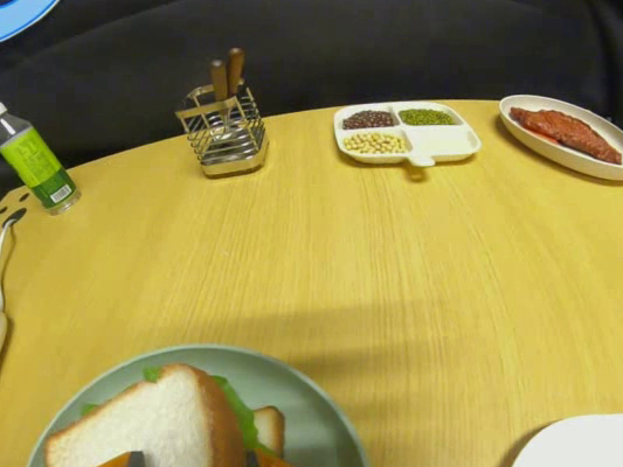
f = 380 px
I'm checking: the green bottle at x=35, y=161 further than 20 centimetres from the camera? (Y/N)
Y
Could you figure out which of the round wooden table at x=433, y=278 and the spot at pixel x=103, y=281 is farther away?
the spot at pixel x=103, y=281
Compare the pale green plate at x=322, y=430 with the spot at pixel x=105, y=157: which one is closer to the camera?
The pale green plate at x=322, y=430, by the look of it.
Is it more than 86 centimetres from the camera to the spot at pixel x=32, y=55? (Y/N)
N
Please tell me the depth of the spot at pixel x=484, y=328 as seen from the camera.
22.5 centimetres, roughly.
